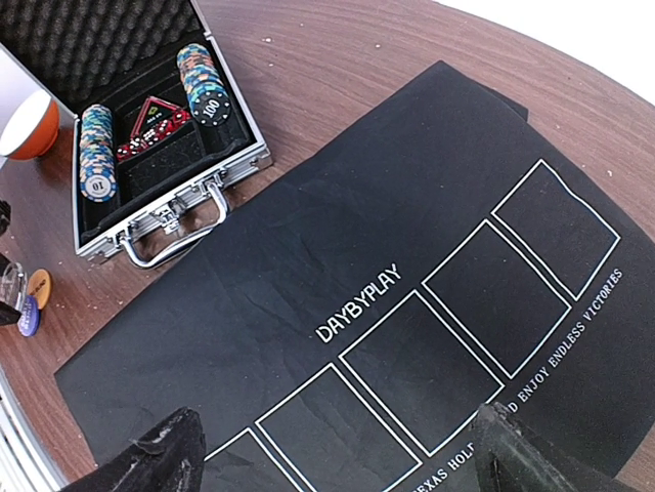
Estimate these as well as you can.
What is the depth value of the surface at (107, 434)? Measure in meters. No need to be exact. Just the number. 0.22
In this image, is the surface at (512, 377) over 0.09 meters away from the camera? Yep.
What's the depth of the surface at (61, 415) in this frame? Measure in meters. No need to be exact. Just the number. 0.24
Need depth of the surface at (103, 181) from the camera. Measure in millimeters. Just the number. 298
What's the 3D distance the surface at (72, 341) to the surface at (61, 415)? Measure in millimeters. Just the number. 78
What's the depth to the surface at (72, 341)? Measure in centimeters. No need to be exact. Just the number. 27
